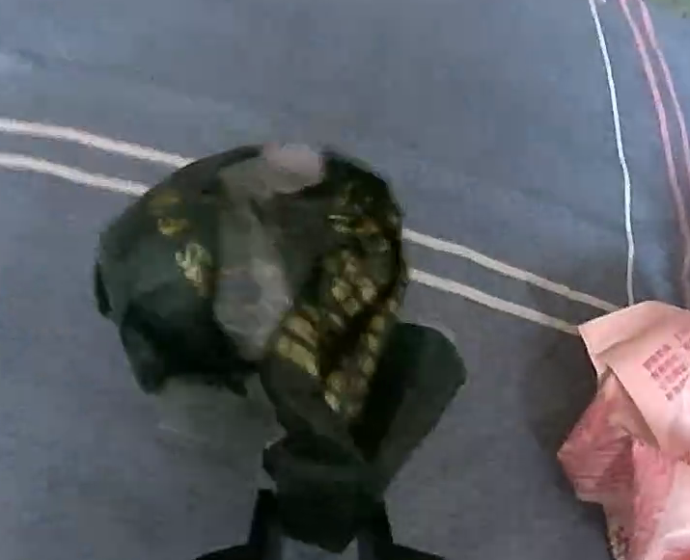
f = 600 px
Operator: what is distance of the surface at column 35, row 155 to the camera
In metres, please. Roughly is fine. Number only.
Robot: 0.15
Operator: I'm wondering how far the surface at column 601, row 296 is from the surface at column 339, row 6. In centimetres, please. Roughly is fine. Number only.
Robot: 15
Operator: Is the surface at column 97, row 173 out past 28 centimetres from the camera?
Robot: no
